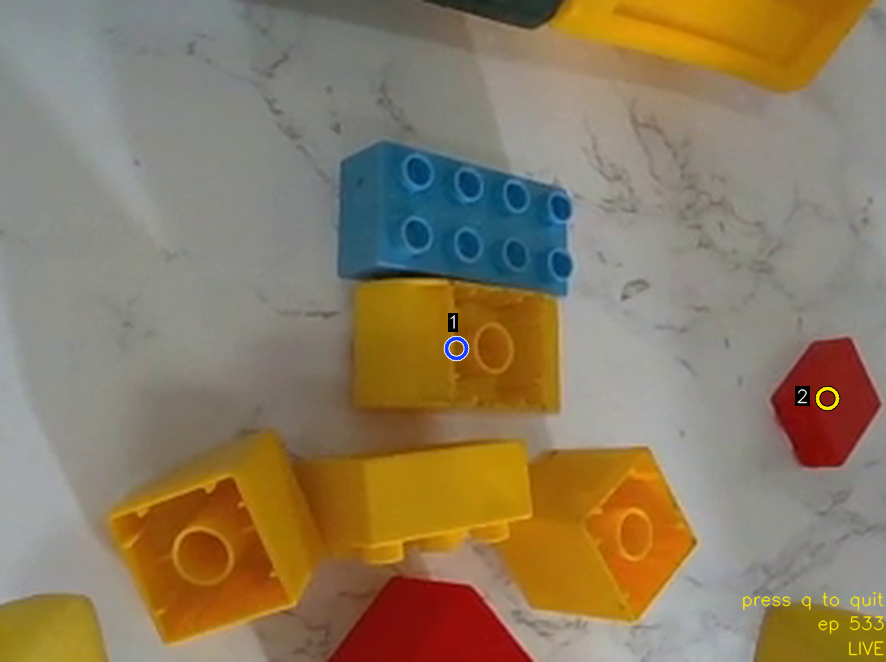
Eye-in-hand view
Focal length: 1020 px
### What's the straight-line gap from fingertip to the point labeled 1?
~6.5 inches

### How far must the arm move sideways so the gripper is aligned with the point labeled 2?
5.5 inches right

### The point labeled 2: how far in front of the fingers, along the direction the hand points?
~9.3 inches

